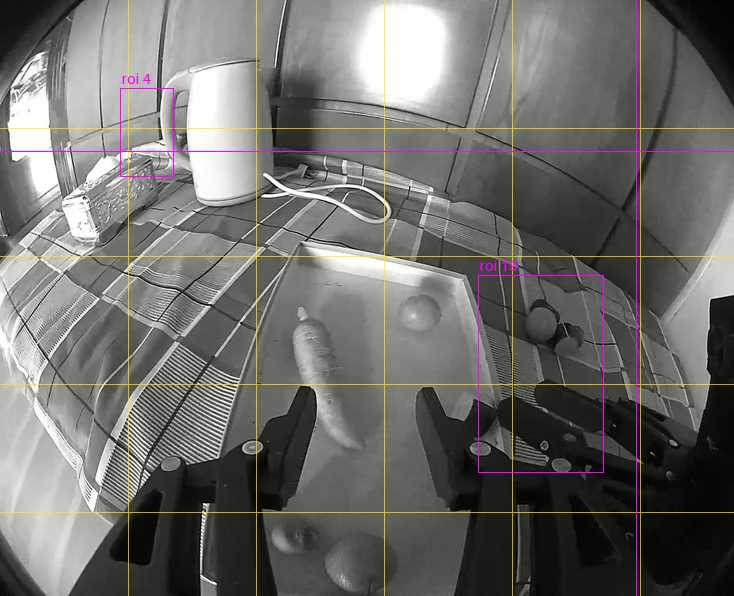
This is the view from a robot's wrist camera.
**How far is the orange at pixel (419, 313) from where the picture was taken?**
24.5 centimeters

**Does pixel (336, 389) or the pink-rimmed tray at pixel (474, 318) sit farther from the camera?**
the pink-rimmed tray at pixel (474, 318)

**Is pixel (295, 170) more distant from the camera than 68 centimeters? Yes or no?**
no

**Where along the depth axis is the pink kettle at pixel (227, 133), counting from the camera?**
30.3 centimeters

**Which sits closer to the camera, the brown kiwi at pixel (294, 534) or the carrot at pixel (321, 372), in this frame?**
the brown kiwi

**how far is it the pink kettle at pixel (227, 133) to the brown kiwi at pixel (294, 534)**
45.4 centimeters

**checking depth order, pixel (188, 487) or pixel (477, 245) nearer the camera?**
pixel (188, 487)

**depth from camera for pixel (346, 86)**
38.3 centimeters

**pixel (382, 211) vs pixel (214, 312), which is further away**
pixel (382, 211)

